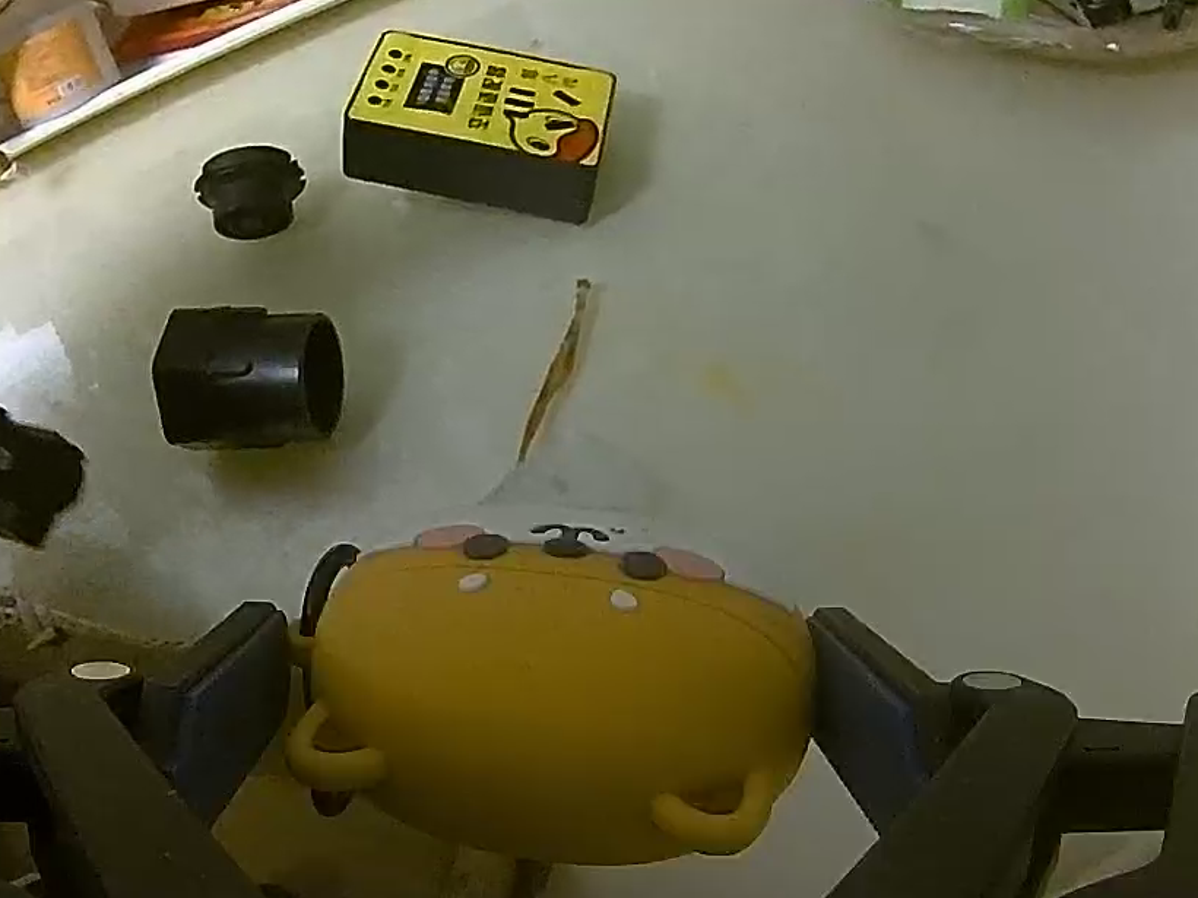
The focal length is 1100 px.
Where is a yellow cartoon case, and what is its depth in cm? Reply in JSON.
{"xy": [552, 717], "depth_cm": 10.6}
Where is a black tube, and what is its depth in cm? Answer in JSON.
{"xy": [252, 374], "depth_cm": 30.2}
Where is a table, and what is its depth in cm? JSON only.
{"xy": [1074, 374], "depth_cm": 29.3}
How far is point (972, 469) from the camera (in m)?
0.280
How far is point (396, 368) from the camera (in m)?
0.342
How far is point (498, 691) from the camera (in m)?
0.108
